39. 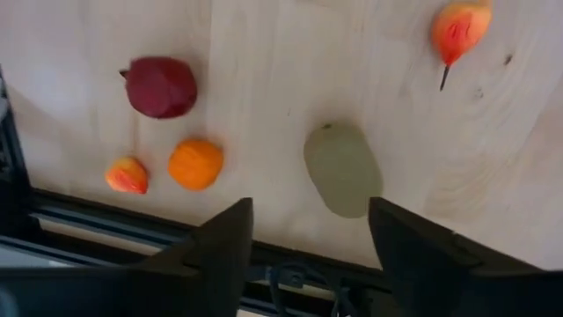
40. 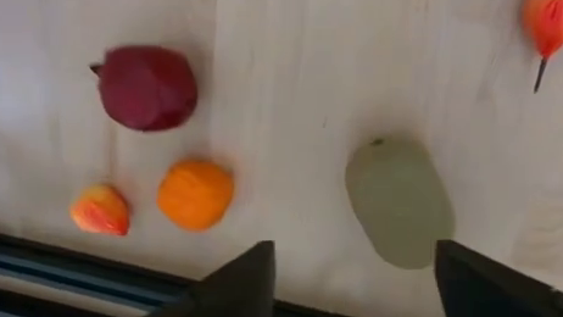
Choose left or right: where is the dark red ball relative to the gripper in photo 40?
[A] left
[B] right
[A]
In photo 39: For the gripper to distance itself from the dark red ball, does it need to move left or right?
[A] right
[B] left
[A]
